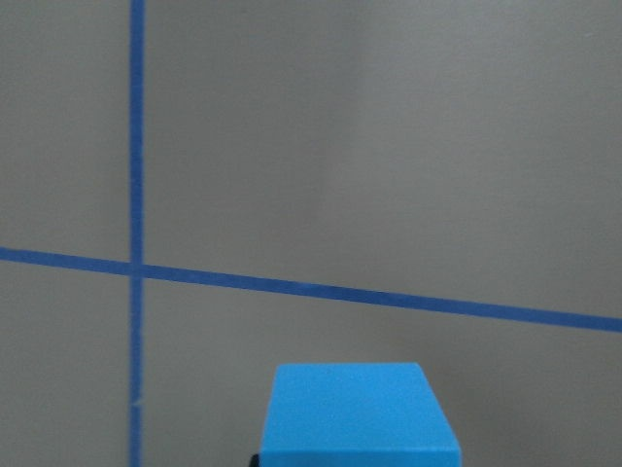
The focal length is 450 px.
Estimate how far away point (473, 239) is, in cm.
31.3
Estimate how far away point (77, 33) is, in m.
0.319
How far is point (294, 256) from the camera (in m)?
0.325
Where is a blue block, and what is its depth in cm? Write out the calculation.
Pixel: (335, 413)
Edge pixels: (267, 414), (443, 414)
Span in pixels = 443 - 267 = 176 px
Real span ≈ 5.1 cm
Depth = focal length * real span / span in pixels = 450 * 5.1 / 176 = 13.0 cm
